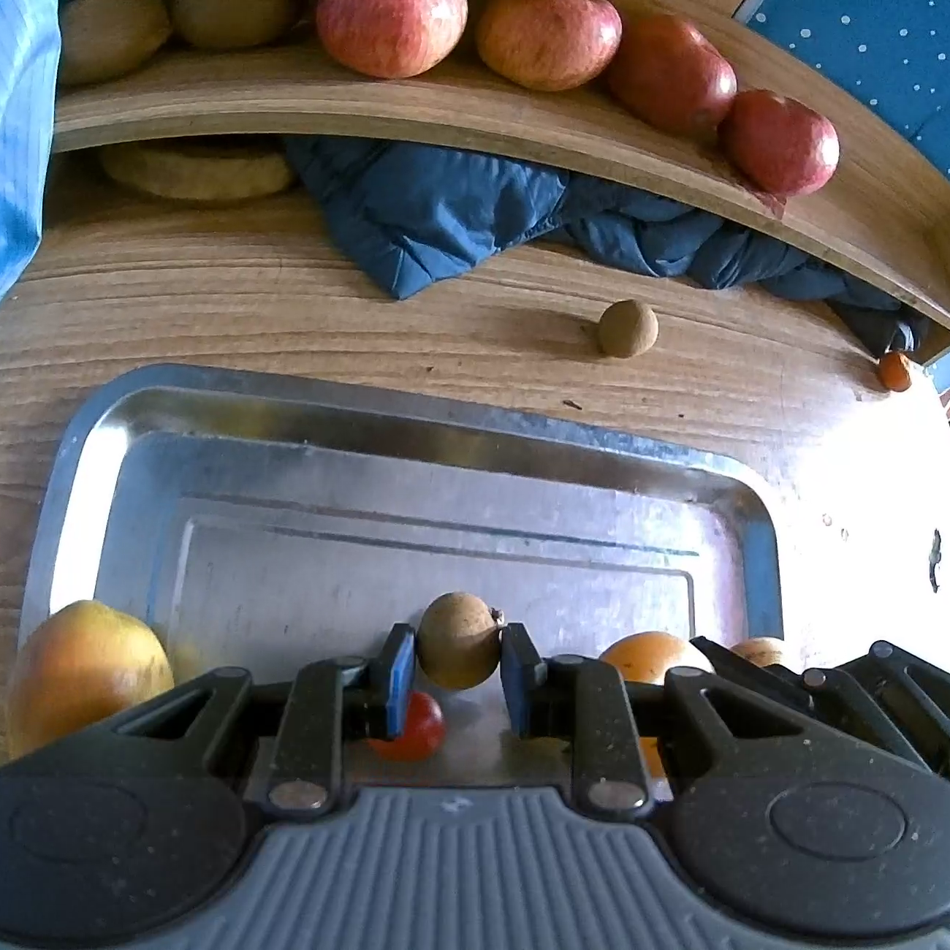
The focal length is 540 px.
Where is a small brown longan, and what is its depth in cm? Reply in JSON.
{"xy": [459, 640], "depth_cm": 13.8}
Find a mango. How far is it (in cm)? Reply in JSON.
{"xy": [84, 669], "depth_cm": 11.0}
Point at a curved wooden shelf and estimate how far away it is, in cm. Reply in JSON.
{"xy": [380, 118], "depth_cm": 17.5}
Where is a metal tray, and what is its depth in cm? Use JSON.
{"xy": [88, 454], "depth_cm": 15.9}
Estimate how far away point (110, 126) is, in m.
0.15
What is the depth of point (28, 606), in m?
0.14
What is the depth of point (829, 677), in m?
0.13
